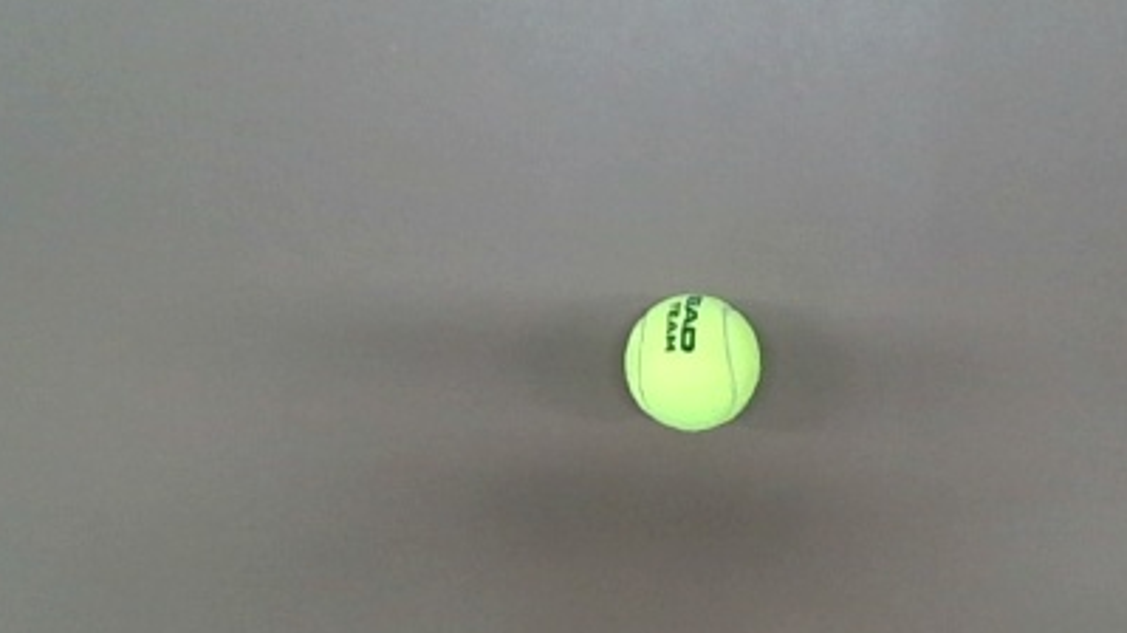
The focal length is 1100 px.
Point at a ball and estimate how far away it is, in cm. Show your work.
Position in the image: (693, 363)
Edge pixels: (622, 363), (761, 363)
Apparent span = 761 - 622 = 139 px
True span ≈ 6.5 cm
Distance = focal length * true span / apparent span = 1100 * 6.5 / 139 = 51.4 cm
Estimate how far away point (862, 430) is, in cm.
57.3
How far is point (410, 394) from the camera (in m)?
0.575
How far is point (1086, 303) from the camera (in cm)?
55.7
